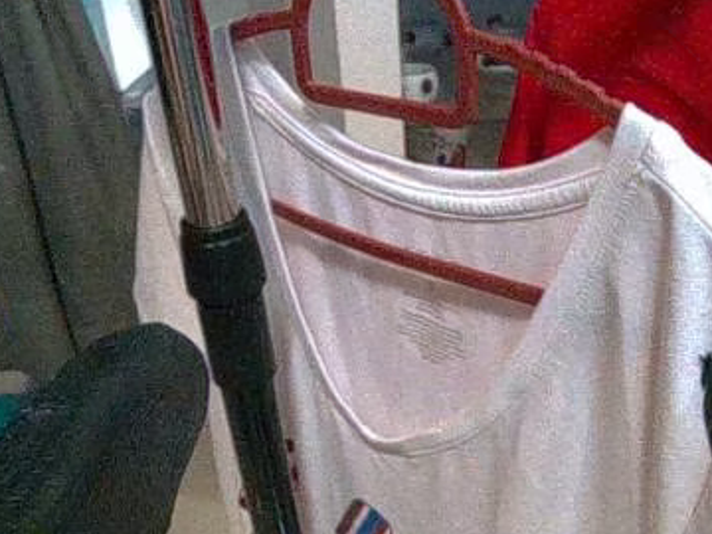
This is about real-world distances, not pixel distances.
Give me the direct distance from the point at (x=388, y=412) to the point at (x=695, y=323).
Answer: 16.8 cm
How far does the camera sit from the point at (x=388, y=412)?
Answer: 37.3 cm
Estimate depth: the point at (x=691, y=291).
Answer: 23.8 cm
Can you measure the point at (x=691, y=291) to the point at (x=234, y=313)?
Answer: 18.1 cm
From where this photo was taken, how far away is the point at (x=44, y=0)?
Answer: 107.1 cm
I want to know how far the point at (x=234, y=313) is from the camera.
Answer: 33.6 cm
